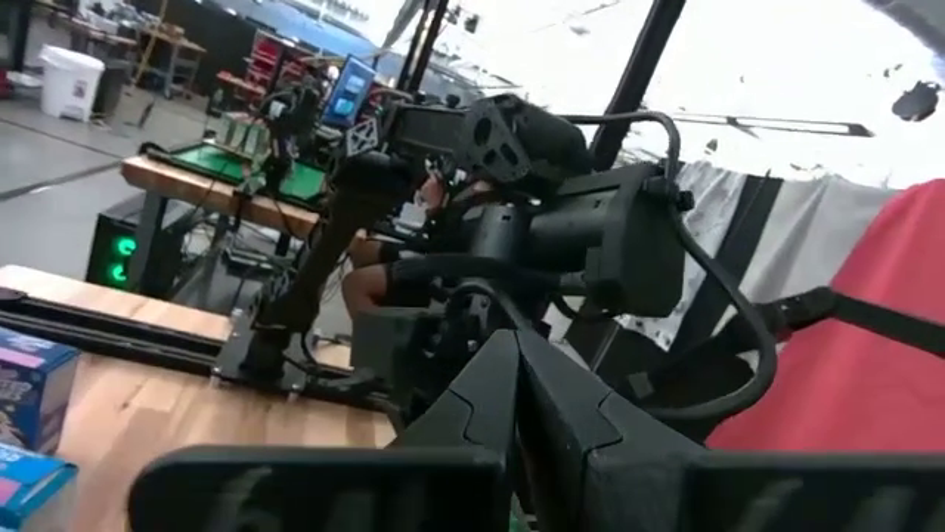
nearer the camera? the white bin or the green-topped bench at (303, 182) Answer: green-topped bench
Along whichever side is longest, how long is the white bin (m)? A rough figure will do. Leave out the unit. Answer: 0.6
